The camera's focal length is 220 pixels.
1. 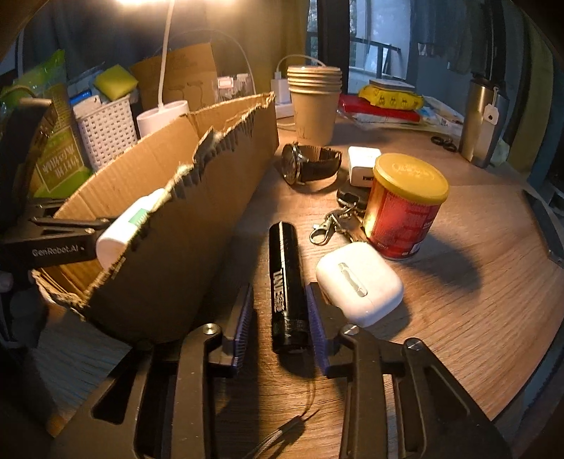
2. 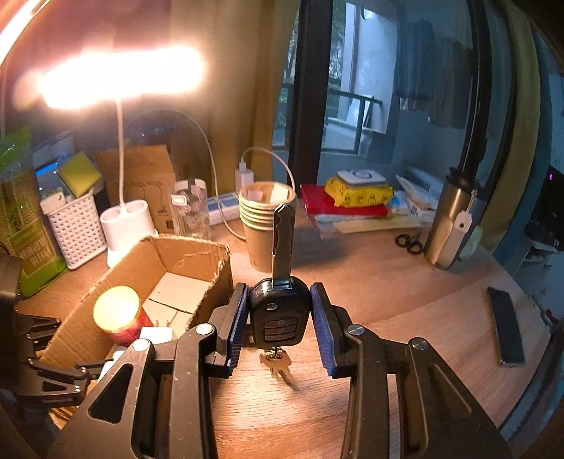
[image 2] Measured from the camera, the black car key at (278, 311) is 10.6 centimeters away.
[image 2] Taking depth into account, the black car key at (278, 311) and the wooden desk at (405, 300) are 24.8 centimeters apart.
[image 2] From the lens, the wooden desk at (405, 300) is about 26.4 centimeters away.
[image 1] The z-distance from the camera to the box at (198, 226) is 10.0 centimeters.
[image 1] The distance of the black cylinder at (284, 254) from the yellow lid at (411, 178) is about 9.3 centimeters.
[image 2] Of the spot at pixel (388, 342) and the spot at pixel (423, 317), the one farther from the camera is the spot at pixel (423, 317).
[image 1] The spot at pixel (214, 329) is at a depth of 7.5 centimeters.
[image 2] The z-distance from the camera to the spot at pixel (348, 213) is 41.4 centimeters.
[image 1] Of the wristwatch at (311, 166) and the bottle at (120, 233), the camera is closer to the bottle.
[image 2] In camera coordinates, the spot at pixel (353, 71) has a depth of 191.4 centimeters.
